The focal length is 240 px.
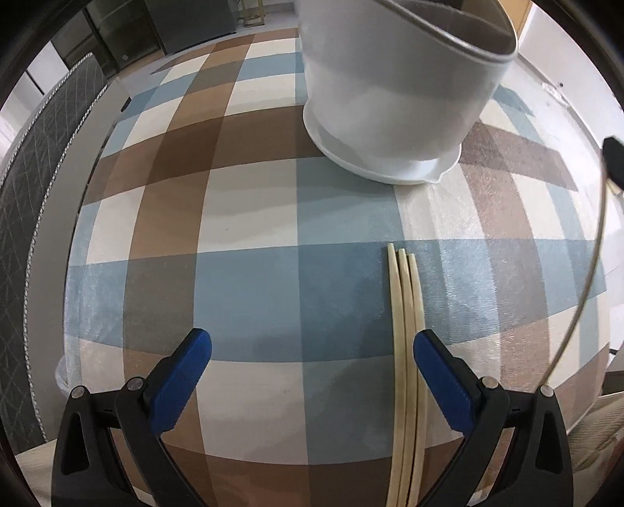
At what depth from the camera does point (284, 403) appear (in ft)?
0.37

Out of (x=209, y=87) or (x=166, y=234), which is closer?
(x=166, y=234)

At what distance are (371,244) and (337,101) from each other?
0.08m

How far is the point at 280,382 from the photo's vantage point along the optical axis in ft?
0.38

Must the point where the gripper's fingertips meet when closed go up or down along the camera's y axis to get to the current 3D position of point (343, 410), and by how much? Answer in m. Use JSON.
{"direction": "down", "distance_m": 0.042}

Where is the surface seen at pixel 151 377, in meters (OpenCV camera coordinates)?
(-0.058, 0.041, 0.066)

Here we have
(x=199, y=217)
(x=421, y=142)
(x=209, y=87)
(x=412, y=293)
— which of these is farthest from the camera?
(x=209, y=87)

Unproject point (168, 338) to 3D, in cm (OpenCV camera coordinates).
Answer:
(-8.8, 4.4, 12.4)

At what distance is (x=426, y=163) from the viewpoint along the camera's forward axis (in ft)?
0.40

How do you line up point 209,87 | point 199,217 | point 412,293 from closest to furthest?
point 412,293, point 199,217, point 209,87

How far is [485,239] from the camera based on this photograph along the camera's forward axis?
5.25 inches

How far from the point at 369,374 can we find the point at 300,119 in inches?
7.27

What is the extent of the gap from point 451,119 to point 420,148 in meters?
0.03

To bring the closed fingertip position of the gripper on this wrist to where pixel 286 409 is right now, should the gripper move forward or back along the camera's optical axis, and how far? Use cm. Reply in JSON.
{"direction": "back", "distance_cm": 1.8}

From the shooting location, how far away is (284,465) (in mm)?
102

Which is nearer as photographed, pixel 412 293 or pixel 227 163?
pixel 412 293

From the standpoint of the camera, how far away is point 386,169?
12.6cm

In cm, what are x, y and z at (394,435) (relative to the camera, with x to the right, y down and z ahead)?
(4.7, 9.5, 10.5)

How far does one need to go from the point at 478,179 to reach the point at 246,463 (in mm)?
255

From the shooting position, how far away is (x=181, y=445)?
0.10 m

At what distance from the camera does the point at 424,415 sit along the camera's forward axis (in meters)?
0.11

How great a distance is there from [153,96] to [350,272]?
0.33m

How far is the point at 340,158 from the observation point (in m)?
0.13

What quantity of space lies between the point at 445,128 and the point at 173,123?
0.755 feet

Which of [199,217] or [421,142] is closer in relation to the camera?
[421,142]

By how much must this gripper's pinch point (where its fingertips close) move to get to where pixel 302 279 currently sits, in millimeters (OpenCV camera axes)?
(-5, -27, 1)

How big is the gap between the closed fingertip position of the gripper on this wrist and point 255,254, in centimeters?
5.3
